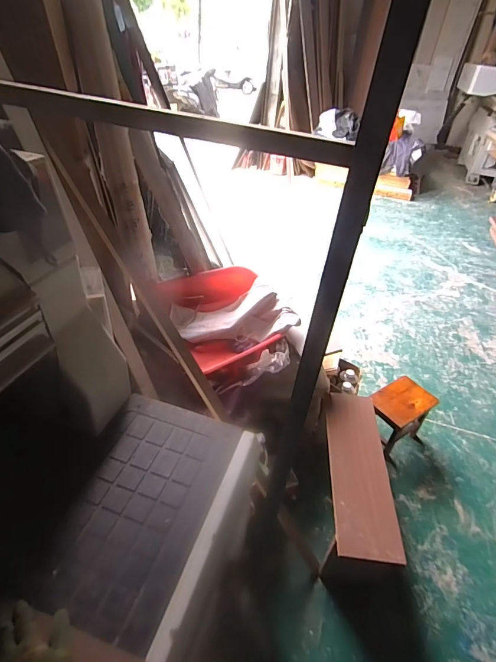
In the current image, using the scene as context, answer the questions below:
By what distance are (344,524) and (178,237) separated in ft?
4.29

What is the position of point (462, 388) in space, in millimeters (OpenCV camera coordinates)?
(1359, 362, 2450)

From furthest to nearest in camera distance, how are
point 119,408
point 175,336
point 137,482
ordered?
point 175,336 > point 119,408 > point 137,482

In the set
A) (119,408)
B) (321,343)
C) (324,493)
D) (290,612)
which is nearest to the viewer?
(321,343)

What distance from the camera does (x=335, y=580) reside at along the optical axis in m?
1.41

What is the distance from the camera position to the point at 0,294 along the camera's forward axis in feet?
2.02

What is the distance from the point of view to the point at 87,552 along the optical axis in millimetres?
703

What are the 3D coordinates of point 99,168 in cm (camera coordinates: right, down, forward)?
(-55.0, -60.0, 142.9)

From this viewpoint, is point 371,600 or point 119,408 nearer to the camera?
point 119,408

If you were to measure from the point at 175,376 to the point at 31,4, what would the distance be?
116.7 centimetres

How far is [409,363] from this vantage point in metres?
2.58

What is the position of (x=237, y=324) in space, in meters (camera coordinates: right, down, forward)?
(-0.047, -0.029, 1.670)

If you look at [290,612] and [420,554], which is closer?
[290,612]

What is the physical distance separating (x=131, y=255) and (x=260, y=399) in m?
0.75

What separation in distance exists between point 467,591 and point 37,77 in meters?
2.28

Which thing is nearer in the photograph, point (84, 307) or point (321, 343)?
point (321, 343)

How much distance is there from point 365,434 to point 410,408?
380 millimetres

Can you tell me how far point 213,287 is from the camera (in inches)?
68.19

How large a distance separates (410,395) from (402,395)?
0.04 m

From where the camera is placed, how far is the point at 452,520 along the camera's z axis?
1.72m

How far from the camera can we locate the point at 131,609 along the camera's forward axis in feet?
2.10

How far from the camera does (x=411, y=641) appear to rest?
4.320ft

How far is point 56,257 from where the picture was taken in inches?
28.12
